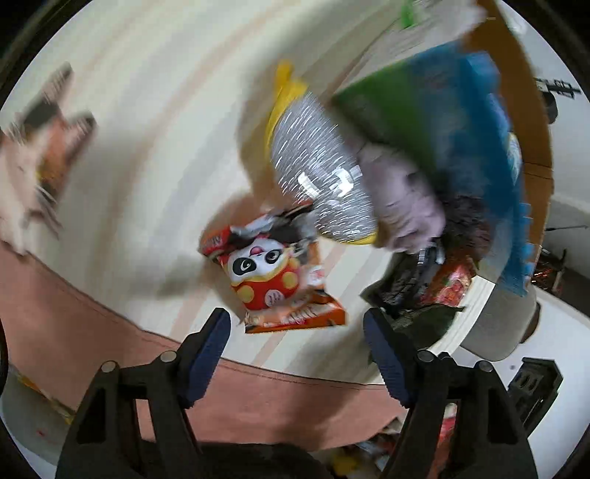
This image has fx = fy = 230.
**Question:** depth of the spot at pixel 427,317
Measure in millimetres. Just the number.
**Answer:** 215

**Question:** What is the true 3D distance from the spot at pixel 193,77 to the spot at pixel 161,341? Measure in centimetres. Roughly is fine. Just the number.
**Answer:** 22

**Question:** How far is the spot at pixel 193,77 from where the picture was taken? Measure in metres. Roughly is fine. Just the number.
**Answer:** 0.12

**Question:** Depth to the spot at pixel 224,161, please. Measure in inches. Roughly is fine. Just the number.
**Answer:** 6

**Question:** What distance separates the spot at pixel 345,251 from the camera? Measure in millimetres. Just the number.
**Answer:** 212

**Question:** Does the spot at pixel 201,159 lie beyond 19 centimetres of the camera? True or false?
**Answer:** false

